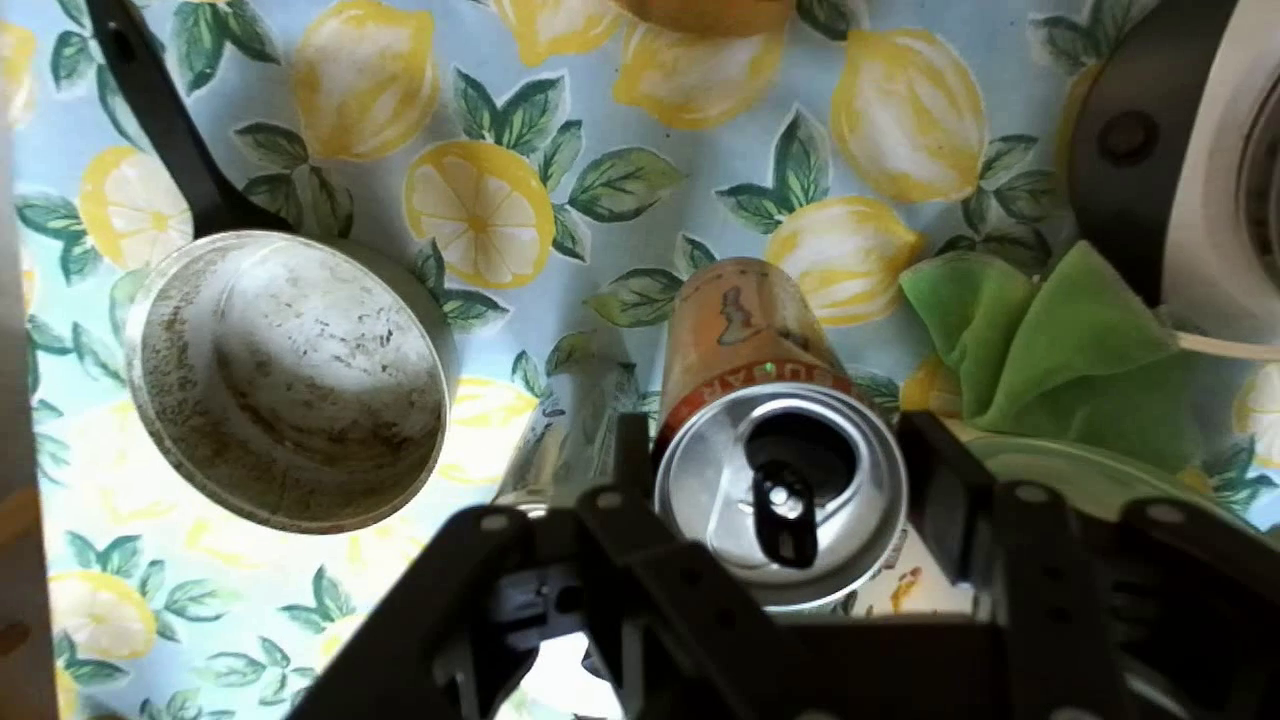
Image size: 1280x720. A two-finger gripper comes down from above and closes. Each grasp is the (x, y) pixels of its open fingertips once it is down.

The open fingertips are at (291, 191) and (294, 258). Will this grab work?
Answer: Yes

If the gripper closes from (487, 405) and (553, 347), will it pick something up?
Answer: No

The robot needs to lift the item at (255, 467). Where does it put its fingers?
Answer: [[127, 283], [226, 337]]

